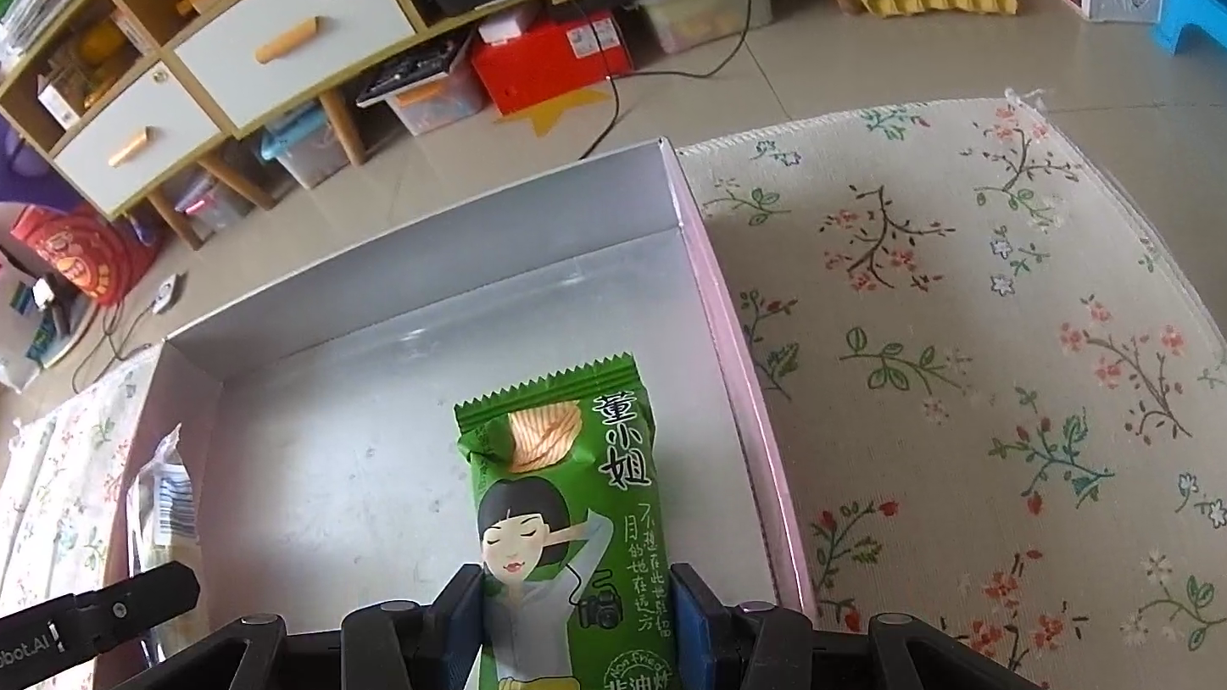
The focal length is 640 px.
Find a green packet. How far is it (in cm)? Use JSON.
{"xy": [577, 654], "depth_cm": 11.8}
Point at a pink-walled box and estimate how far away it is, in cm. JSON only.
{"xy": [337, 493], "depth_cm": 23.5}
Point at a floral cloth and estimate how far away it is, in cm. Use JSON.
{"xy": [1011, 413], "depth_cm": 16.4}
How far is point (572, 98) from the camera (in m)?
0.883
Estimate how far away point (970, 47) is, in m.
0.677
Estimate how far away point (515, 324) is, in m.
0.246
